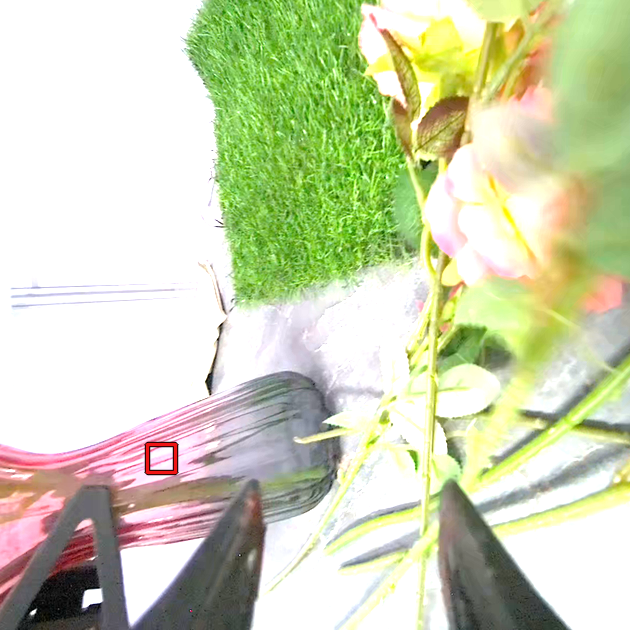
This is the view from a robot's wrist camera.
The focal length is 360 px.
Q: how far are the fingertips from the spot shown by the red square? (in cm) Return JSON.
{"value_cm": 19.9}
